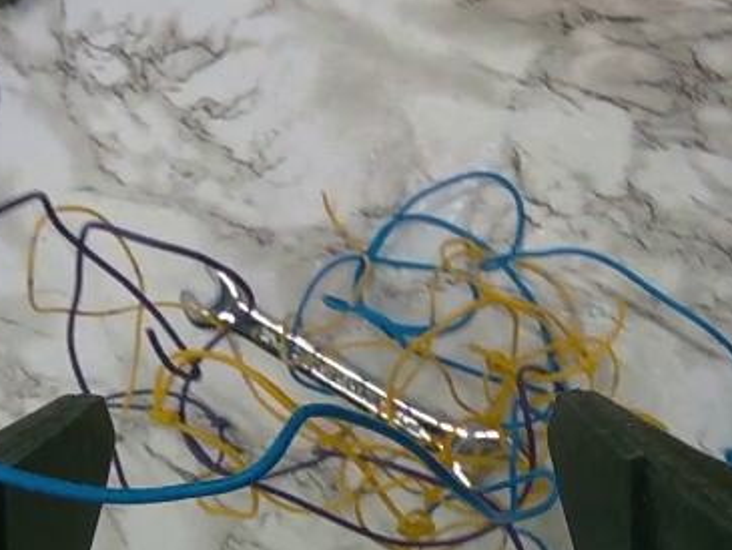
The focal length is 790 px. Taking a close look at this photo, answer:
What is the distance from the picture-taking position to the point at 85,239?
0.33 m

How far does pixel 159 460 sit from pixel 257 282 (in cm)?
8.1

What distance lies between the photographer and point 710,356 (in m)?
0.24

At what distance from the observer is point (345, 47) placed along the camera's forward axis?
0.995ft

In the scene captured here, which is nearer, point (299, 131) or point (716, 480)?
point (716, 480)

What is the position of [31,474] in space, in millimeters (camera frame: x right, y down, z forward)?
(-47, 28, 110)

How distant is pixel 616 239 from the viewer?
0.26 m

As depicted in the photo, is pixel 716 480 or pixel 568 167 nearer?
pixel 716 480

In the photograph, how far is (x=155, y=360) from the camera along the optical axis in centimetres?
31.3

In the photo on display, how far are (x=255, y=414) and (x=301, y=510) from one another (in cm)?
3.9

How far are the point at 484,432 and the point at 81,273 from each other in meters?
0.18

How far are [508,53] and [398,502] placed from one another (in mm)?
161

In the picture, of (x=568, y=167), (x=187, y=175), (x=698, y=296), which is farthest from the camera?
(x=187, y=175)

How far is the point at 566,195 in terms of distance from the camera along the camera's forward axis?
0.27m

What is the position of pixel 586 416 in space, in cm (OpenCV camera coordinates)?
(3.7, 2.3, 13.0)

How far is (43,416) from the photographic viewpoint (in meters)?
0.12

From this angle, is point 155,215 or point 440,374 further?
point 155,215

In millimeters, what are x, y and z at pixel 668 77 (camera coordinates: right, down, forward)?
(99, -64, 259)

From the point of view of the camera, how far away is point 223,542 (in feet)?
0.95

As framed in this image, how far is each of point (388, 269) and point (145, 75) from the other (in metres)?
0.14

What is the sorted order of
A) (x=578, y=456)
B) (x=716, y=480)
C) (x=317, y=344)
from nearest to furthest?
(x=716, y=480)
(x=578, y=456)
(x=317, y=344)

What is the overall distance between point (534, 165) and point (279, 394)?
123mm

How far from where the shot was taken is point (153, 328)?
31.6 centimetres
